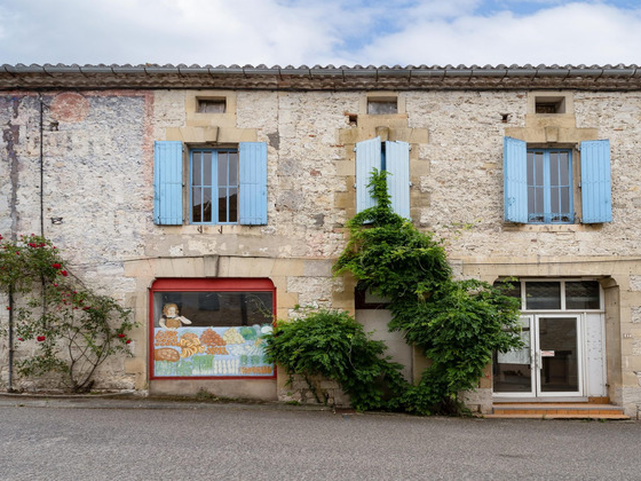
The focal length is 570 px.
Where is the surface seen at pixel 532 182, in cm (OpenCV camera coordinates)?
(357, -97, 927)

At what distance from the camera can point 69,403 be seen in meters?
8.44

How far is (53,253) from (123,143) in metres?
2.04

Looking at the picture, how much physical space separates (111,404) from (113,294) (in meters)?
1.73

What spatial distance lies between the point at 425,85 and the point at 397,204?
2.07 meters

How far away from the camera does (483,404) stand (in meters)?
8.81

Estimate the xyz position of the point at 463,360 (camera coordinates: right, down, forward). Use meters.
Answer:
(2.10, 1.76, 8.19)

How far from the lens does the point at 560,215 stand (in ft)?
30.1

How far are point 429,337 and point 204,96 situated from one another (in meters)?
5.32

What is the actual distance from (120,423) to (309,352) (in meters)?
2.61

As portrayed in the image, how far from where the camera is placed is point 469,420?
823 centimetres

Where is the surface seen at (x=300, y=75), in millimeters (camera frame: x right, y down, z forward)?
(-317, -2688, 9234)

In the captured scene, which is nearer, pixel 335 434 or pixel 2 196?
pixel 335 434

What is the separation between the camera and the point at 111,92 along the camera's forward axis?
9469mm

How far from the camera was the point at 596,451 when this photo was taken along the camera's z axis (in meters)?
6.44

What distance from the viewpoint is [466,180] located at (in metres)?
9.16

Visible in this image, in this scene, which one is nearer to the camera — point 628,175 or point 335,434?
point 335,434

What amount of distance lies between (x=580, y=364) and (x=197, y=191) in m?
7.04

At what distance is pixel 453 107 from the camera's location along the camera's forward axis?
930 centimetres

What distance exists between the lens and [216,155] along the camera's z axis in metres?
9.60
